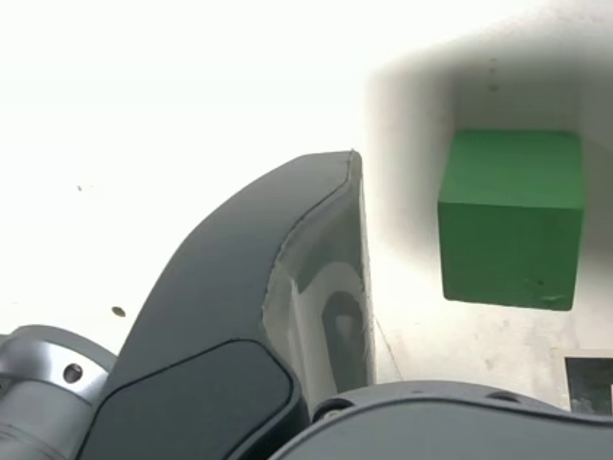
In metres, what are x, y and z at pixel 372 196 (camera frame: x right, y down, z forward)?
(0.026, -0.013, 0.216)

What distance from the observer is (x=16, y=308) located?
365 mm

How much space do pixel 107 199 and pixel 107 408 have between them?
0.209 meters

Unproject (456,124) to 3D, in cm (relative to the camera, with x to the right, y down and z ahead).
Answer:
(5.0, -3.5, 18.4)

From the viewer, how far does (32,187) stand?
0.918ft

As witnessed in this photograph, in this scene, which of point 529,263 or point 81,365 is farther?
point 81,365

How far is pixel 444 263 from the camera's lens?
17.2cm

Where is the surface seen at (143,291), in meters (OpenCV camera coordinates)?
(-0.085, 0.032, 0.308)

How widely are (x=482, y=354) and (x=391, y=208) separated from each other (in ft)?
0.290

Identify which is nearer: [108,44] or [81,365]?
[108,44]

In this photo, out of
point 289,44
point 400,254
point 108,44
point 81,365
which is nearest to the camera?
point 289,44

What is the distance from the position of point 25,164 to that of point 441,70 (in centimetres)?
19.7

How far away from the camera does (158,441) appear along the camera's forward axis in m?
0.067

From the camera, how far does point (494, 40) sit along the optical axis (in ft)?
0.531

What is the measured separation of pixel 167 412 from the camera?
0.070m

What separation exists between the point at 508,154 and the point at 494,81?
0.023 meters

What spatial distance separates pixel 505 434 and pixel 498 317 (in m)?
0.191

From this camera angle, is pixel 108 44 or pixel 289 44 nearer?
pixel 289 44

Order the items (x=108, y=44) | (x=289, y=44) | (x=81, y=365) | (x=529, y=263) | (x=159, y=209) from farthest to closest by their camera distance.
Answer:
(x=81, y=365) > (x=159, y=209) > (x=108, y=44) > (x=289, y=44) > (x=529, y=263)

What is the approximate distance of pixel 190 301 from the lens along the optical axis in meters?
0.084

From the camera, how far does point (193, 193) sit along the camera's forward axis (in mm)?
246

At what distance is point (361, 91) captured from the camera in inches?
7.39

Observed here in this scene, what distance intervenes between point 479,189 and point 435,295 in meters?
0.089
